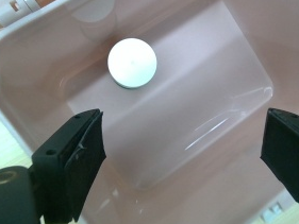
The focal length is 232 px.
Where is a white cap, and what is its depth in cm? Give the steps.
Position in the image: (132, 63)
Edges: (114, 45), (149, 81)
Span in the image = sqrt((149 - 114)^2 + (81 - 45)^2) = 50 px
Actual span: about 4.0 cm
Distance = focal length * actual span / span in the image = 232 * 4.0 / 50 = 18.6 cm
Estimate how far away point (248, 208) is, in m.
0.141
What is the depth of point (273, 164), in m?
0.093
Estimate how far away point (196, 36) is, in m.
0.254
